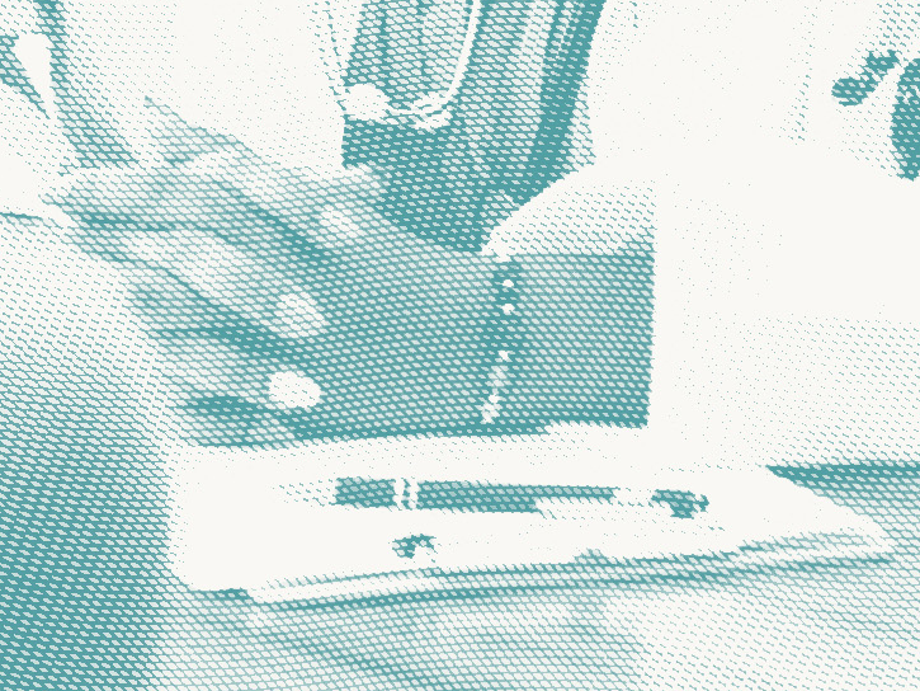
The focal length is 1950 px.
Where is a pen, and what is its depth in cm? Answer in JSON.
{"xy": [504, 496], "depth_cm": 74.4}
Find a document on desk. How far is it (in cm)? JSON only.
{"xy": [487, 516], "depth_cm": 74.0}
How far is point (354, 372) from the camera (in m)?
0.776
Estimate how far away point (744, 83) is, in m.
0.783
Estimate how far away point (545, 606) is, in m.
0.739
